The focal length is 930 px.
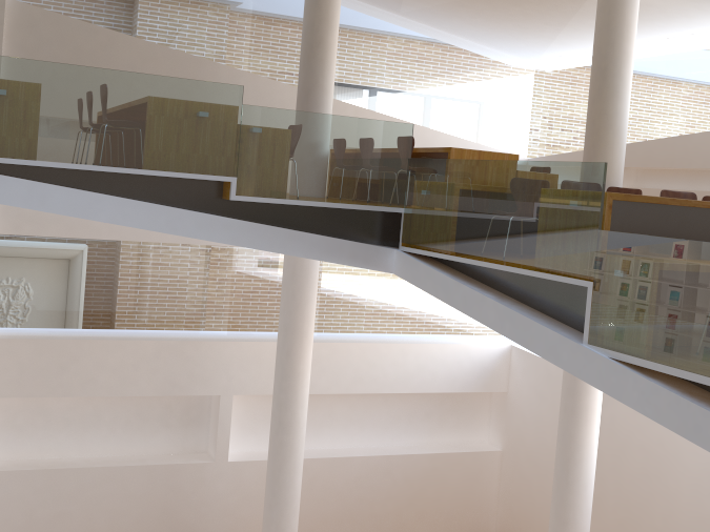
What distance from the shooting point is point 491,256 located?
23.7 feet

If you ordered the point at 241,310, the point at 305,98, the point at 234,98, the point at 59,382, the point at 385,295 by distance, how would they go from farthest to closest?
the point at 385,295
the point at 241,310
the point at 59,382
the point at 305,98
the point at 234,98

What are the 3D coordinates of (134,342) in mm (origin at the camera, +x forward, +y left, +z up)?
(12108, 2849, -980)

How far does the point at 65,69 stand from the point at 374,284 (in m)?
7.13

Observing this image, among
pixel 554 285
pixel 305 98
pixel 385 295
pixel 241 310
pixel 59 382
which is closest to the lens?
pixel 554 285

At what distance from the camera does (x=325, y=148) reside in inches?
318

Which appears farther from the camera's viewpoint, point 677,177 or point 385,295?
point 385,295

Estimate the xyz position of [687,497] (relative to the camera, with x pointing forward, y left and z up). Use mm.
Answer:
(10837, -3825, -2665)

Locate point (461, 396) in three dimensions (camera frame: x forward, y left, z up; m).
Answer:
(14.60, -1.65, -2.03)

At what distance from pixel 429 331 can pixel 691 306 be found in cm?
865

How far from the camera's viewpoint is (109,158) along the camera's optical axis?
739 centimetres

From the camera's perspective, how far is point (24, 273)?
11730mm

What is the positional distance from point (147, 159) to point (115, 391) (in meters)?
5.39

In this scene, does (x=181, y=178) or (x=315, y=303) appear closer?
(x=181, y=178)

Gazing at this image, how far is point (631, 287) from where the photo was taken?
19.4 feet

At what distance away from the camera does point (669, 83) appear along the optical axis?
1149 centimetres

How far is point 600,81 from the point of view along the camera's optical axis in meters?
9.56

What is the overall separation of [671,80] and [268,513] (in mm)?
7206

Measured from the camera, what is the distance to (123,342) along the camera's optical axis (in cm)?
1206

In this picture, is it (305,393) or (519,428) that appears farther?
(519,428)

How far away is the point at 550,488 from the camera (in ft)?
43.6

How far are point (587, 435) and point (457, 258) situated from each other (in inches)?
128

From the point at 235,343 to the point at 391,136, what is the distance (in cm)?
522
